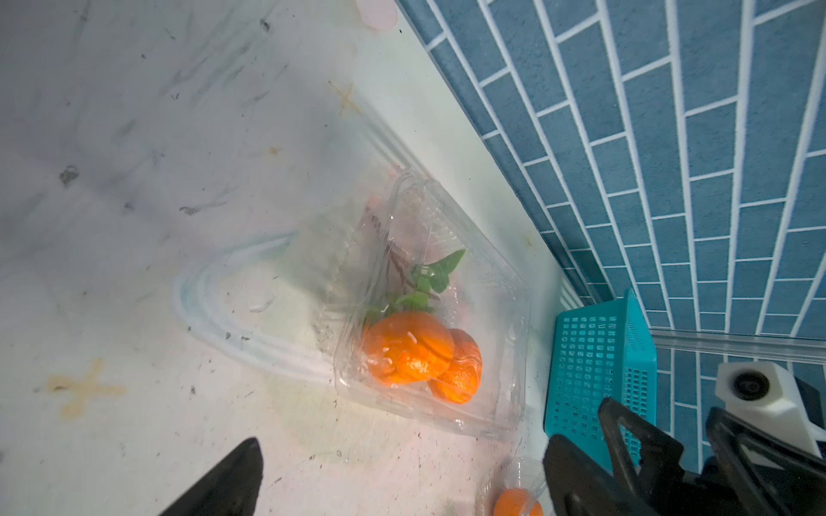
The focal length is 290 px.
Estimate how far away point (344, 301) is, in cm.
21.4
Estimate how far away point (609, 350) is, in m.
0.418
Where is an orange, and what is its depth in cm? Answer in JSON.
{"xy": [454, 385], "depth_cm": 22.1}
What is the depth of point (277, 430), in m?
0.178
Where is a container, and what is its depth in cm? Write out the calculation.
Pixel: (417, 228)
Edges: (400, 415), (475, 226)
Span in pixels = sqrt((475 - 400)^2 + (415 - 226)^2) = 203 px
Real span: about 20.7 cm
Distance from the camera = focal length * real span / span in pixels = 290 * 20.7 / 203 = 29.6 cm
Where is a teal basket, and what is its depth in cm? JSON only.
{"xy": [603, 362], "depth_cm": 41.9}
